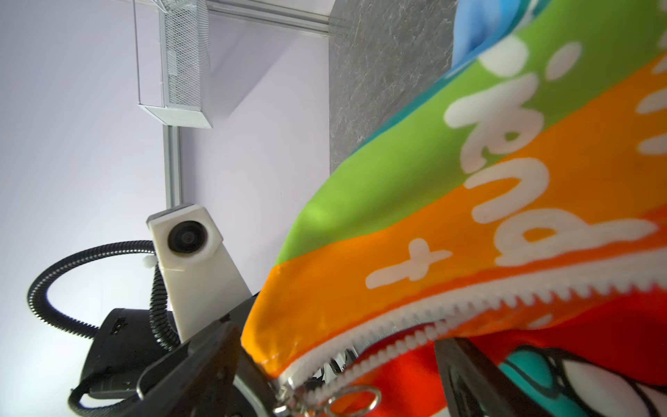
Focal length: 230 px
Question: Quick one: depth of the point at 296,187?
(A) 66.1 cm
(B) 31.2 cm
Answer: (A)

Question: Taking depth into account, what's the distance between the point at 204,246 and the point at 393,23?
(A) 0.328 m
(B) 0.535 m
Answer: (A)

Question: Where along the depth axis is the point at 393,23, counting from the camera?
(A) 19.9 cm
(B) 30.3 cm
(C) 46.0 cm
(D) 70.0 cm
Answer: (B)

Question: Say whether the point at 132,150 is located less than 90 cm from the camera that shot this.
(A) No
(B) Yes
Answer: (B)

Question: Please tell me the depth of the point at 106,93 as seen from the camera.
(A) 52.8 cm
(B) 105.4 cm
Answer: (A)

